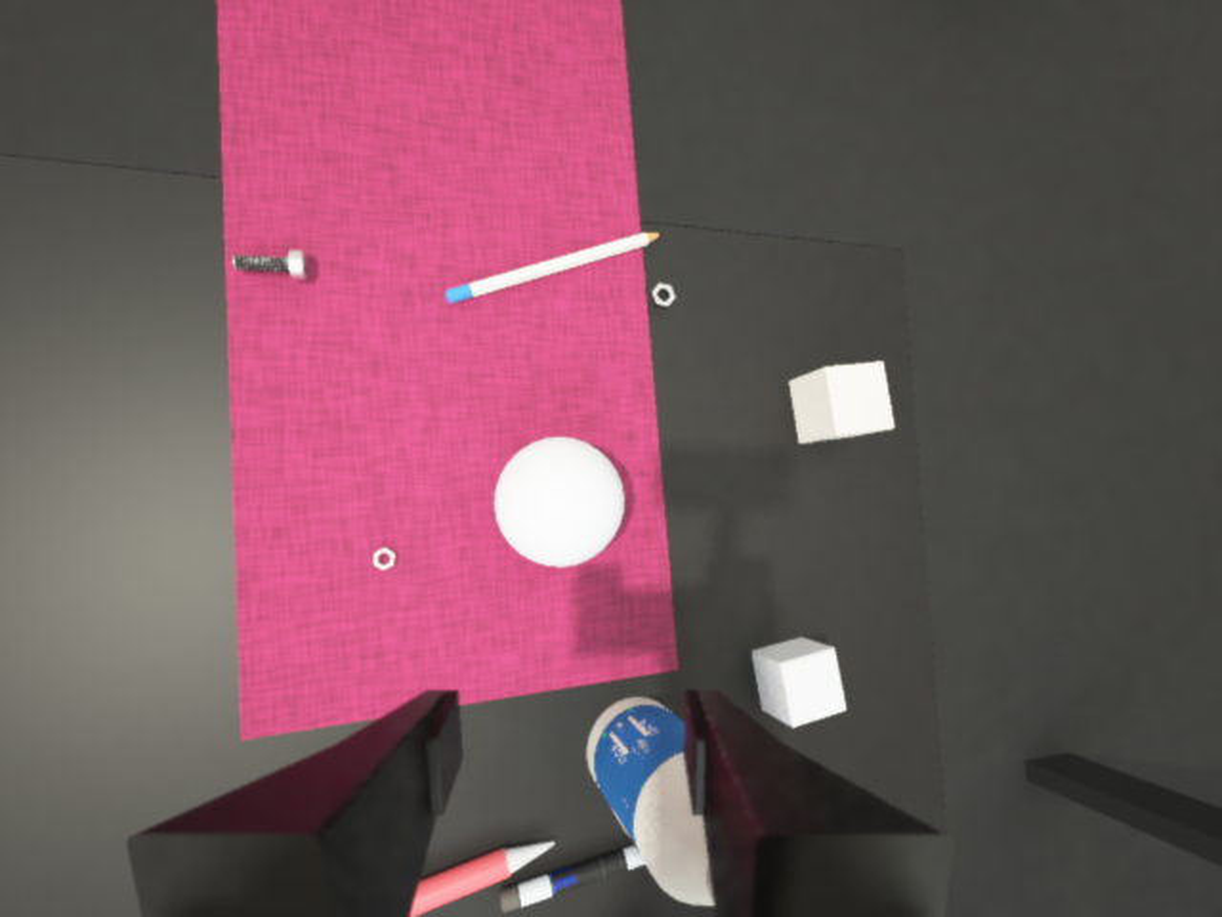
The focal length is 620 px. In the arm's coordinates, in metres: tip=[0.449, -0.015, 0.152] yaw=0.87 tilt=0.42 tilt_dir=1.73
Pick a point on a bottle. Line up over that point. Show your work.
Bottle: pixel (652, 793)
Where the gripper would land: (488, 598)
Gap right in the picture ≈ 0.061 m
Gap up in the picture ≈ -0.071 m
Picture right, in the arm's axes = (cos(yaw), sin(yaw)) = (cos(0.87), sin(0.87)) = (0.645, 0.764)
Picture up, in the arm's axes = (-sin(yaw), cos(yaw)) = (-0.764, 0.645)
Move = gap right · picture right + gap up · picture up = 0.061 · (0.645, 0.764) + (-0.071) · (-0.764, 0.645) = (0.094, 0.001) m
New position = tip + move = (0.449, -0.015) + (0.094, 0.001) = (0.543, -0.014) m
Length of the move = √(0.094² + 0.001²) = 0.094 m
Lined up before moving (within 0.02 m)? 0.094 ≥ 0.02, so no
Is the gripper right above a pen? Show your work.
Pen: pixel (569, 877)
Where the gripper would land: (488, 598)
Gap right in the picture ≈ 0.045 m
Gap up in the picture ≈ -0.146 m
Picture right, in the arm's axes = (cos(yaw), sin(yaw)) = (cos(0.87), sin(0.87)) = (0.645, 0.764)
Picture up, in the arm's axes = (-sin(yaw), cos(yaw)) = (-0.764, 0.645)
Move = gap right · picture right + gap up · picture up = 0.045 · (0.645, 0.764) + (-0.146) · (-0.764, 0.645) = (0.141, -0.060) m
New position = tip + move = (0.449, -0.015) + (0.141, -0.060) = (0.590, -0.075) m
Length of the move = √(0.141² + (-0.060)²) = 0.153 m
Lined up (within 0.02 m)? 0.153 ≥ 0.02, so no
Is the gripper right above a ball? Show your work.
Ball: pixel (558, 501)
Where the gripper would land: (488, 598)
Gap right in the picture ≈ 0.026 m
Gap up in the picture ≈ 0.052 m
Picture right, in the arm's axes = (cos(yaw), sin(yaw)) = (cos(0.87), sin(0.87)) = (0.645, 0.764)
Picture up, in the arm's axes = (-sin(yaw), cos(yaw)) = (-0.764, 0.645)
Move = gap right · picture right + gap up · picture up = 0.026 · (0.645, 0.764) + 0.052 · (-0.764, 0.645) = (-0.023, 0.053) m
New position = tip + move = (0.449, -0.015) + (-0.023, 0.053) = (0.426, 0.038) m
Length of the move = √((-0.023)² + 0.053²) = 0.058 m
Lined up (within 0.02 m)? 0.058 ≥ 0.02, so no
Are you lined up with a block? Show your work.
Block: pixel (799, 681)
Where the gripper would land: (488, 598)
Gap right in the picture ≈ 0.170 m
Gap up in the picture ≈ -0.046 m
Picture right, in the arm's axes = (cos(yaw), sin(yaw)) = (cos(0.87), sin(0.87)) = (0.645, 0.764)
Picture up, in the arm's axes = (-sin(yaw), cos(yaw)) = (-0.764, 0.645)
Move = gap right · picture right + gap up · picture up = 0.170 · (0.645, 0.764) + (-0.046) · (-0.764, 0.645) = (0.145, 0.100) m
New position = tip + move = (0.449, -0.015) + (0.145, 0.100) = (0.594, 0.085) m
Length of the move = √(0.145² + 0.100²) = 0.176 m
Lined up (within 0.02 m)? 0.176 ≥ 0.02, so no
